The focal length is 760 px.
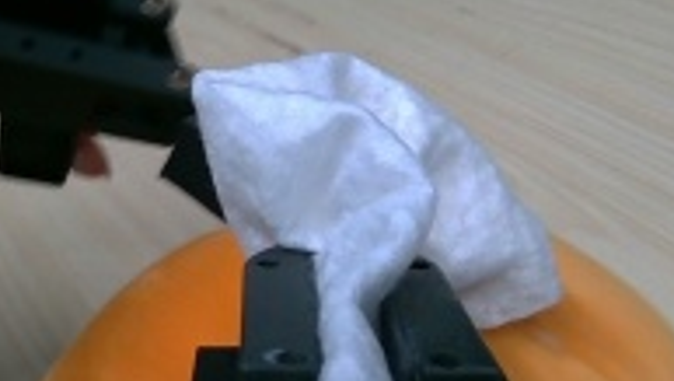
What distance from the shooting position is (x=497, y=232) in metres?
0.12

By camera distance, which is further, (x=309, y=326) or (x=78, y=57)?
(x=78, y=57)

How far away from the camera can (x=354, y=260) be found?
96 millimetres

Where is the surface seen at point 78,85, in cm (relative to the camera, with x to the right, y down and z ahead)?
(-5.5, -2.2, 15.8)

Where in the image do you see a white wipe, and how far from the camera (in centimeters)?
(375, 187), 10.6 centimeters

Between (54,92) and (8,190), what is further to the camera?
(8,190)

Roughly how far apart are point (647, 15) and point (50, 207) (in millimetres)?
284

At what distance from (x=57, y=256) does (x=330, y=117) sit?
0.693 feet

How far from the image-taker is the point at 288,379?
0.07 meters

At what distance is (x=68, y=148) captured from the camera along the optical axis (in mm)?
170

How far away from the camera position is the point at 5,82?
0.511 ft

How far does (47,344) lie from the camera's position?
0.825 feet

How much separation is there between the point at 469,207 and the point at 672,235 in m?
0.17

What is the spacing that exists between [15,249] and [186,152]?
0.16 m

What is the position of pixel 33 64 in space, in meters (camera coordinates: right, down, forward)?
(-0.063, -0.026, 0.154)

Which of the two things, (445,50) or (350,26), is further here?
(350,26)

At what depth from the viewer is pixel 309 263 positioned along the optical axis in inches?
3.85

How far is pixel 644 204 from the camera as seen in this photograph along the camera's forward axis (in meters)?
0.27
